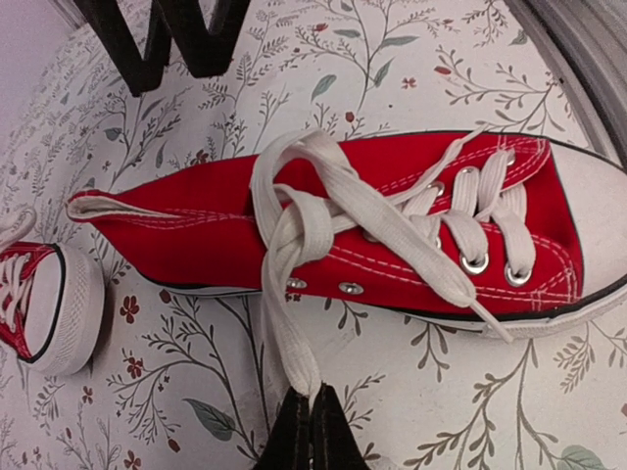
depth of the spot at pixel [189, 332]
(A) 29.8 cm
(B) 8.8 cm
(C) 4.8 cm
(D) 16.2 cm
(D) 16.2 cm
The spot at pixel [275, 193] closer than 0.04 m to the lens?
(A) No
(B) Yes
(A) No
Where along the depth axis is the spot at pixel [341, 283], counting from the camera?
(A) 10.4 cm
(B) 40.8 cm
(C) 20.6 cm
(A) 10.4 cm
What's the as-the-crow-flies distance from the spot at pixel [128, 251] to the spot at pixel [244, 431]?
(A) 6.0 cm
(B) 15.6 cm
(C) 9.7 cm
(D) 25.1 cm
(C) 9.7 cm
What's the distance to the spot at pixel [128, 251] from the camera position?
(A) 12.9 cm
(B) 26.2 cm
(A) 12.9 cm
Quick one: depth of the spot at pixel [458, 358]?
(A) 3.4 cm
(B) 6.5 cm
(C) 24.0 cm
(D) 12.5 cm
(D) 12.5 cm
